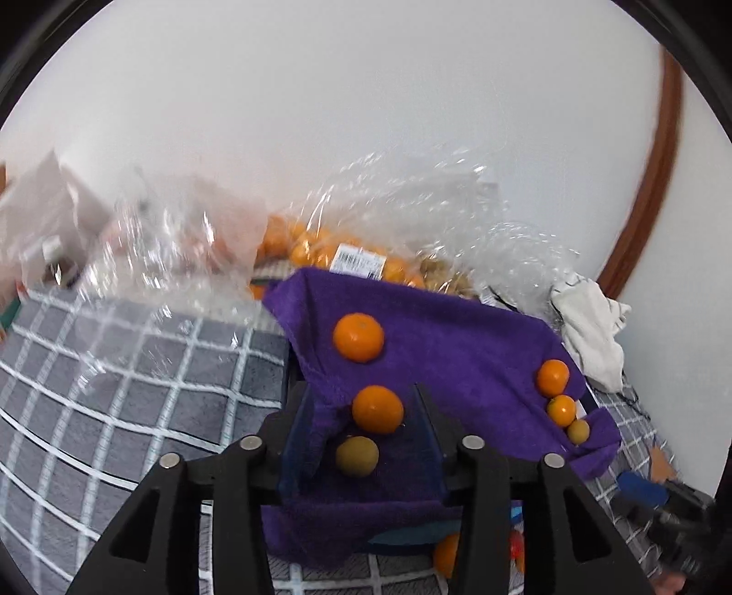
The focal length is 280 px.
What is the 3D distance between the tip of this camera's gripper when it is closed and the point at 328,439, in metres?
0.052

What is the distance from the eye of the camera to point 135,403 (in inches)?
5.26

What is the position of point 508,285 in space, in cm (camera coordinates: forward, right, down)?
(39.5, 22.9, -4.9)

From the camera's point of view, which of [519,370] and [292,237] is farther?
[292,237]

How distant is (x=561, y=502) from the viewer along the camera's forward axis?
0.151ft

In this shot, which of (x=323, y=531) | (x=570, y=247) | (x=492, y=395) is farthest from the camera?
(x=570, y=247)

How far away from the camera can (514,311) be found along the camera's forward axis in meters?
0.351

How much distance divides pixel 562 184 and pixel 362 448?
54.6cm

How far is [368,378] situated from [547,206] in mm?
468

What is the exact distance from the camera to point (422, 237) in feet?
1.213

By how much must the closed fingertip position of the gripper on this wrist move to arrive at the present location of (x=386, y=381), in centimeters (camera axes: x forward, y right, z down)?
(8.9, 2.0, 1.6)

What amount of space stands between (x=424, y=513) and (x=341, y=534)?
4.3 centimetres

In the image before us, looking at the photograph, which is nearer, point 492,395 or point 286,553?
point 286,553

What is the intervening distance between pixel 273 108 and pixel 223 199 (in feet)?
0.504

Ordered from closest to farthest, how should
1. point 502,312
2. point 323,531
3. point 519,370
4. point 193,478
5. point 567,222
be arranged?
point 193,478 < point 323,531 < point 519,370 < point 502,312 < point 567,222

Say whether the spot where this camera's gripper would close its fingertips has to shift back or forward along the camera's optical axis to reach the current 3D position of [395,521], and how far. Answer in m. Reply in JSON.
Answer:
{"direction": "back", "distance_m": 0.021}

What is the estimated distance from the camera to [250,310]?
0.235m

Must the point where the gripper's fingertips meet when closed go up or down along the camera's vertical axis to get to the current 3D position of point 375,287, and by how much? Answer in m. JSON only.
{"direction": "up", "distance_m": 0.063}

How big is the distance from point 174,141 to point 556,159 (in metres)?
0.616

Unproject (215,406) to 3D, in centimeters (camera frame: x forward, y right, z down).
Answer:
(15.6, -9.3, 5.7)

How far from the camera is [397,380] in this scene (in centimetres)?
22.4

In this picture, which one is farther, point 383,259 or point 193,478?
point 383,259

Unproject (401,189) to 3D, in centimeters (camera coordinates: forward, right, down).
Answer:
(34.1, 5.3, -16.8)

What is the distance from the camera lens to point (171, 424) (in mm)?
134

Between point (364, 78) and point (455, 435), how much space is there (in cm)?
39.6

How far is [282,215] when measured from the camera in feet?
1.077

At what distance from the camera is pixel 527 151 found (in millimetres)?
345
